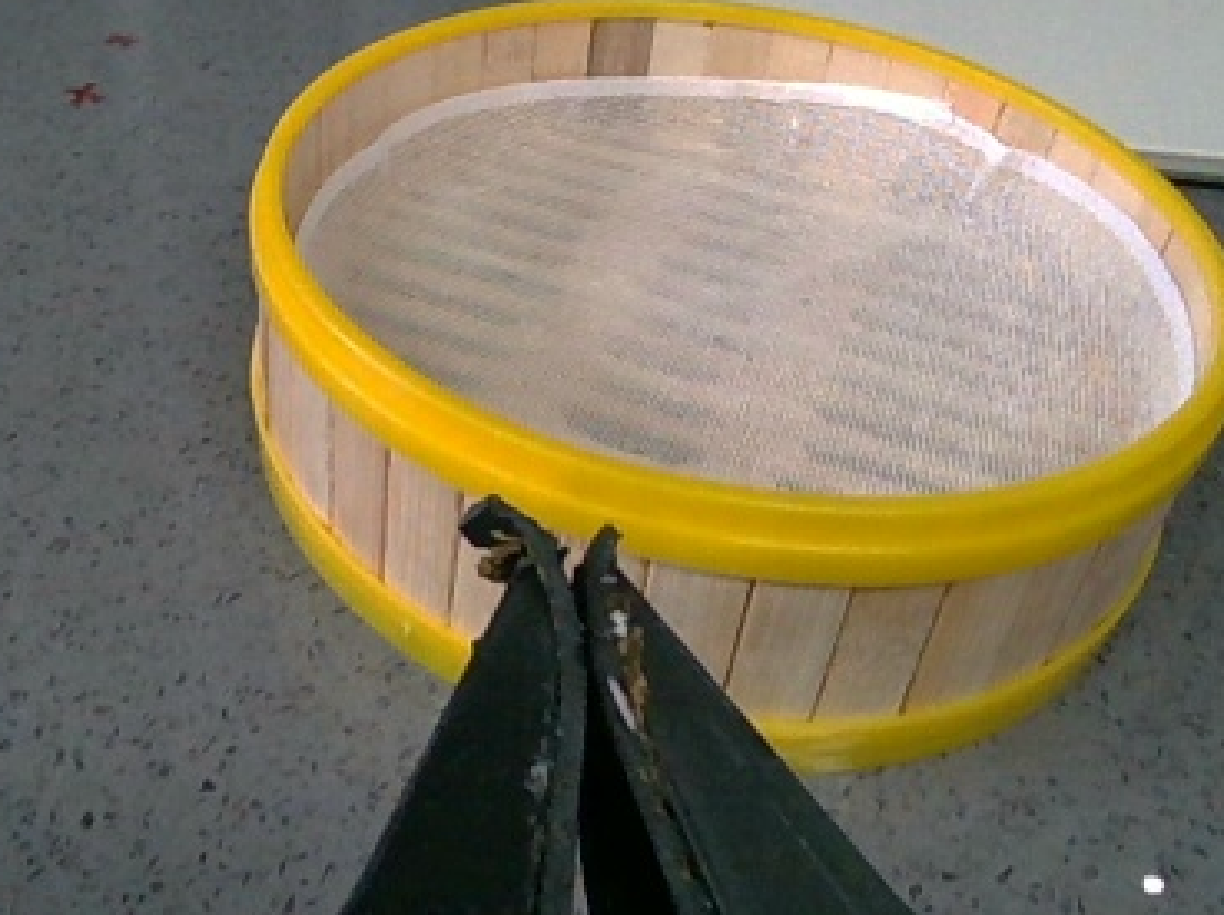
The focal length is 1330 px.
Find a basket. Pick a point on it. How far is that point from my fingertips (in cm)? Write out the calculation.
Where the fingertips would meet: pixel (541, 607), depth: about 10.2 cm
Basket: pixel (777, 293), depth: about 33.3 cm
Forward = object depth - fingertip depth = 33.3 - 10.2 = 23.1 cm
Right of the fingertips: about 8.0 cm
Down from the fingertips: about -3.0 cm
Distance = sqrt(forward^2 + right^2 + down^2) = sqrt(23.1^2 + 8.0^2 + (-3.0)^2) = 24.6 cm
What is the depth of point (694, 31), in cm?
38.9
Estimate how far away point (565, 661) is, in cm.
8.4
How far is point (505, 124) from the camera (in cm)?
38.2
